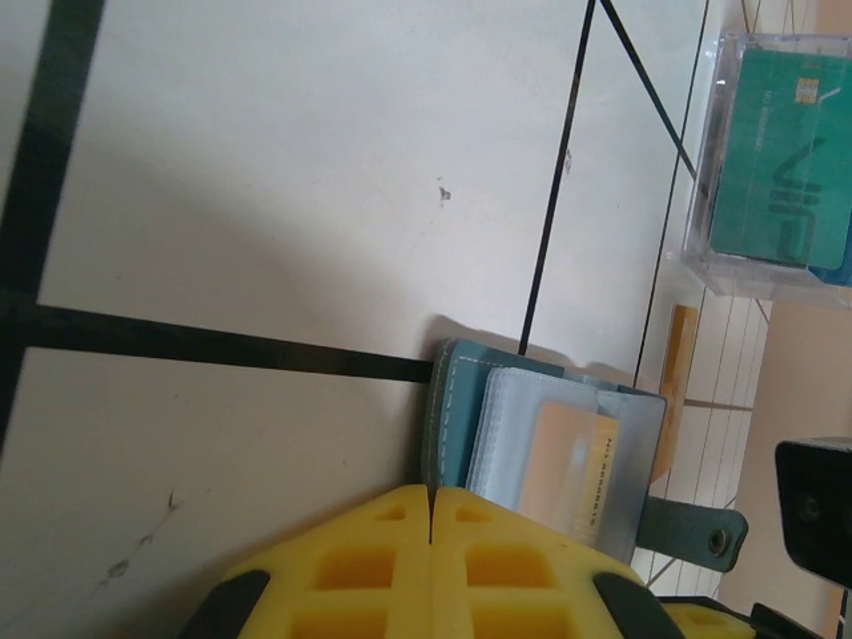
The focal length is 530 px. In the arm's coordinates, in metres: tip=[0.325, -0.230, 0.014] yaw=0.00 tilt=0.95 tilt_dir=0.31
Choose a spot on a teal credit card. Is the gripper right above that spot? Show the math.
Teal credit card: at (782, 209)
Spot straight below the gripper: (404, 503)
Offset right in the picture ≈ 0.191 m
Offset up in the picture ≈ 0.053 m
Picture right, in the arm's axes = (cos(yaw), sin(yaw)) = (cos(0.00), sin(0.00)) = (1.000, 0.000)
Picture up, in the arm's axes = (-sin(yaw), cos(yaw)) = (0.000, 1.000)
Move = offset right * picture right + offset up * picture up = 0.191 * (1.000, 0.000) + 0.053 * (0.000, 1.000) = (0.191, 0.053) m
Goal = tip + move = (0.325, -0.230) + (0.191, 0.053) = (0.516, -0.177) m
Length of the move = sqrt(0.191^2 + 0.053^2) = 0.198 m
Lined up (within 0.02 m)? 0.198 >= 0.02, so no
